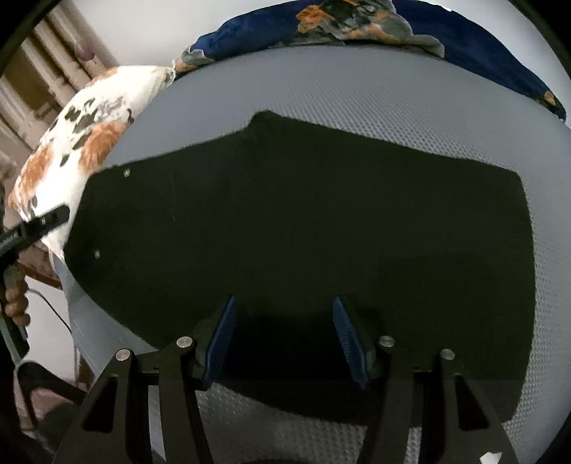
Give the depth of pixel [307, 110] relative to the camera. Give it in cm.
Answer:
approx. 20.9 centimeters
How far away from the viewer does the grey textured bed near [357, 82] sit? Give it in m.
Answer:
approx. 0.214 meters
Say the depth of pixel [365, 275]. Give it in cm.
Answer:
approx. 13.0 centimeters
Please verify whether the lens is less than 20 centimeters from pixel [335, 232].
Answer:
yes
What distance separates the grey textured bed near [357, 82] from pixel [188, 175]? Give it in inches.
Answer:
approx. 9.3 inches
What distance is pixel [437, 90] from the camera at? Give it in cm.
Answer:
approx. 18.0 centimeters
